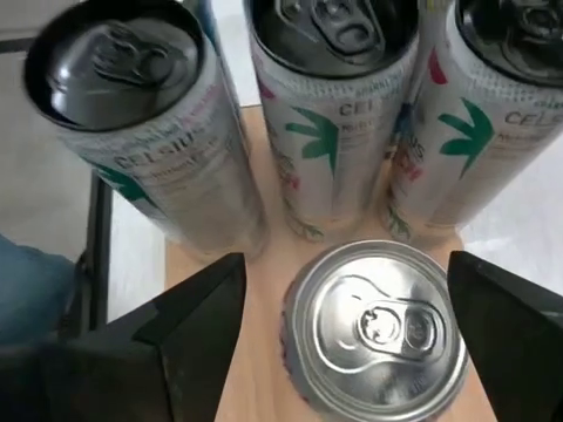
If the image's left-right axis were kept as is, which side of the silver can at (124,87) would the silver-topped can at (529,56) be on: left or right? right
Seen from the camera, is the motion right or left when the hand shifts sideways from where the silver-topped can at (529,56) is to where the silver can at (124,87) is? left
